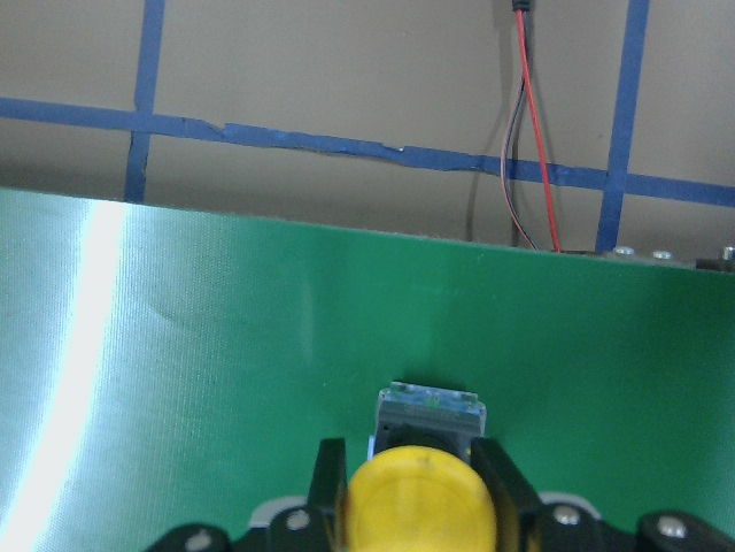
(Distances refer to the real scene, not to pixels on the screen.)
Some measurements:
> how far apart the spot at pixel x=718, y=245 and the spot at pixel x=33, y=353
Tell me briefly.
About 31.0 cm, straight-line.
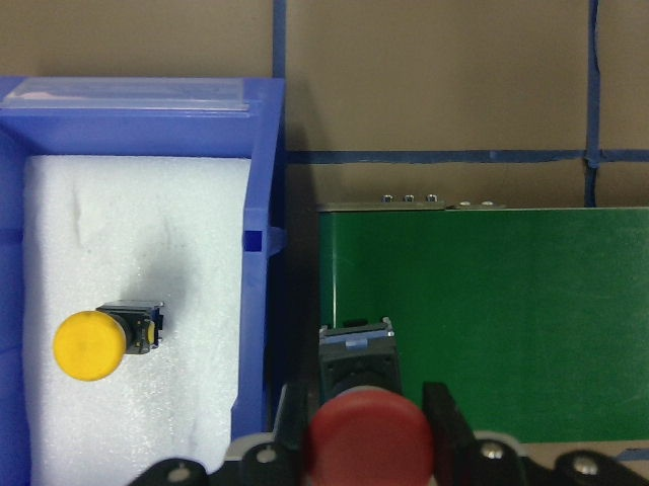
> how far apart the spot at pixel x=97, y=53 and the spot at pixel x=120, y=452
Tell me briefly.
About 29.7 cm, straight-line.
